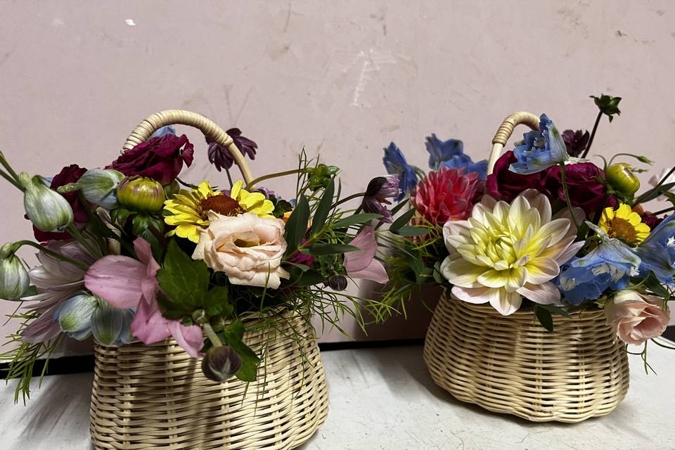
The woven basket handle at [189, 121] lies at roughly 23.2 in from the camera.
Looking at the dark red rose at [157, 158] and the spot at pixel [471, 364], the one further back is the spot at pixel [471, 364].
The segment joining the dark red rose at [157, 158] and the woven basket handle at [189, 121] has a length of 3.8 in.
